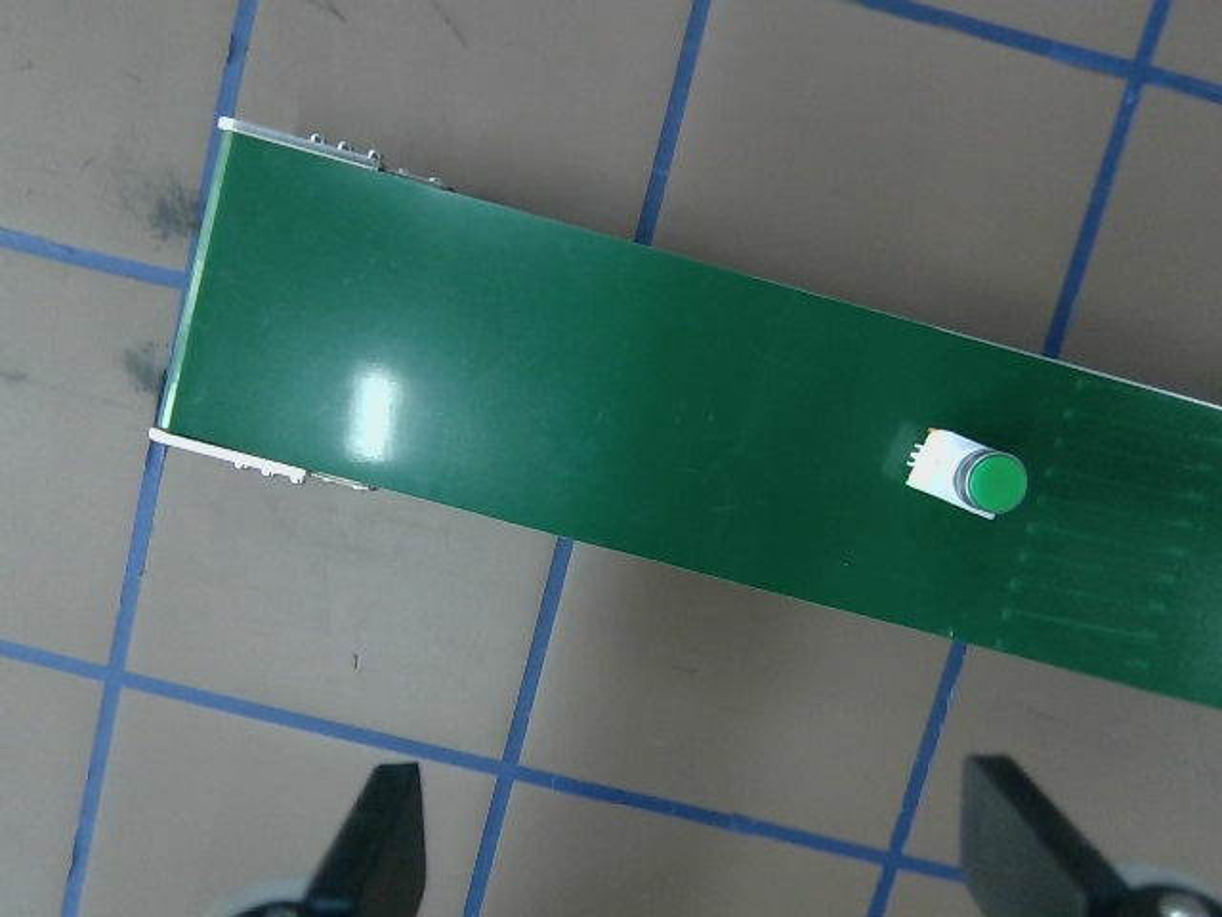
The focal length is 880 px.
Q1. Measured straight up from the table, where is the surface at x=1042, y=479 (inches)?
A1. 0.0

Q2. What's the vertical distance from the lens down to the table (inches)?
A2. 17.2

